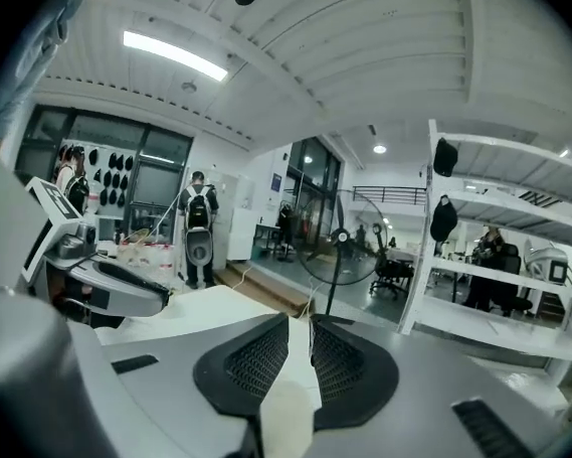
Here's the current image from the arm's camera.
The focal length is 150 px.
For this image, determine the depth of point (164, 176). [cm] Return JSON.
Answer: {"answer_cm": 246}
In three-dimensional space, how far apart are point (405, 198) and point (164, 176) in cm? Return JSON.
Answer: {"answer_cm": 782}
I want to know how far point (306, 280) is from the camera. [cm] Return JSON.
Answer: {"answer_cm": 232}
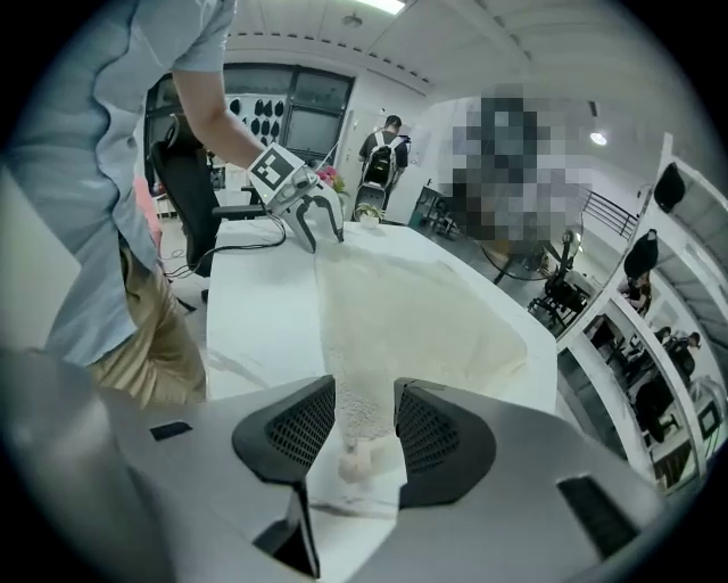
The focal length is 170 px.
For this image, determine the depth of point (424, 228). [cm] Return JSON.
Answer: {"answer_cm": 323}
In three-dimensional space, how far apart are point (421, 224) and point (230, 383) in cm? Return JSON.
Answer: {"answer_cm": 378}
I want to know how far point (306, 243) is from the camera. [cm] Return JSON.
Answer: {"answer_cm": 31}
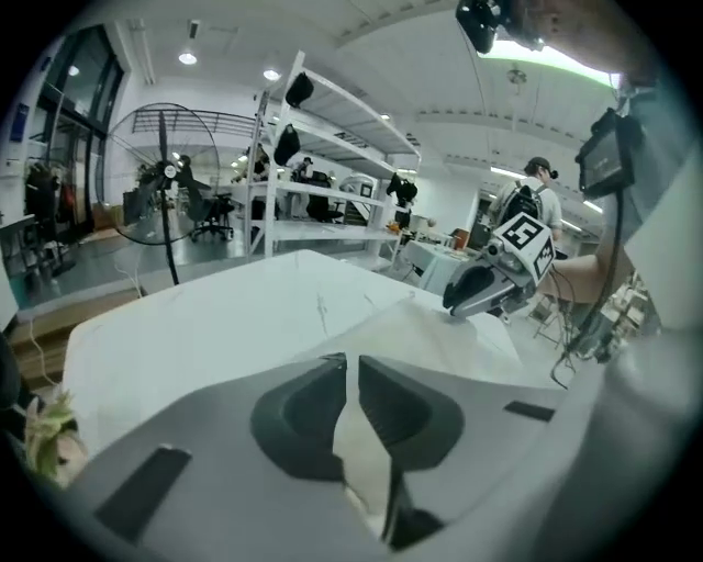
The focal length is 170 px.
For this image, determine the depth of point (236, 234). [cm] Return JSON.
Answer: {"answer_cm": 216}
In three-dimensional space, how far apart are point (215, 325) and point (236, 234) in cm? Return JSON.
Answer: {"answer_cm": 256}
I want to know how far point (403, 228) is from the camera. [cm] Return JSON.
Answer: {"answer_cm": 255}
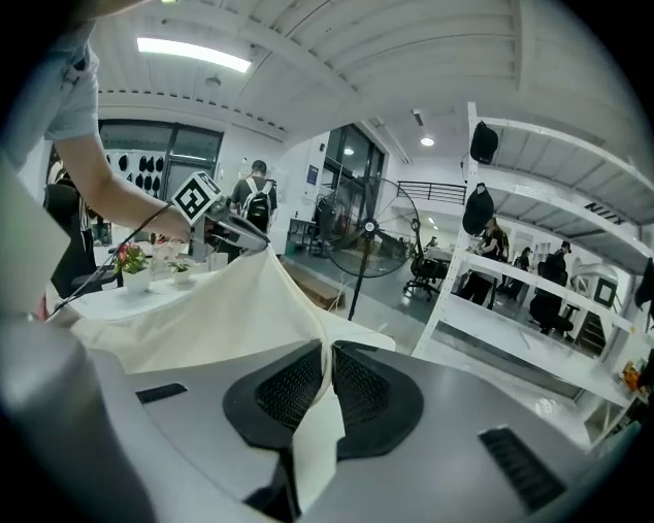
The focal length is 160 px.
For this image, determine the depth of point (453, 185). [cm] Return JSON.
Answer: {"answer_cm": 468}
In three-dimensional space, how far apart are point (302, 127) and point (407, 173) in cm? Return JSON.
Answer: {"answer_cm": 545}
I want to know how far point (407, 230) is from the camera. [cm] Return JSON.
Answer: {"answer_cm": 116}
